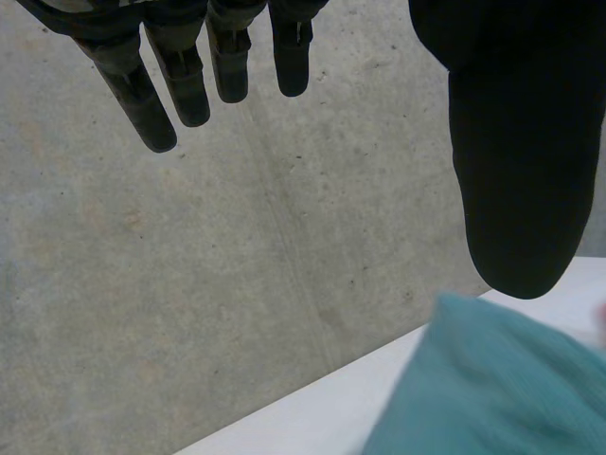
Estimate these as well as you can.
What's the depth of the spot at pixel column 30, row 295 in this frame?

58.8 cm.

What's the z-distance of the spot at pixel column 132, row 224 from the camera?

63.7 cm.

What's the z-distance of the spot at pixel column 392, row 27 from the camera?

80.8 cm.

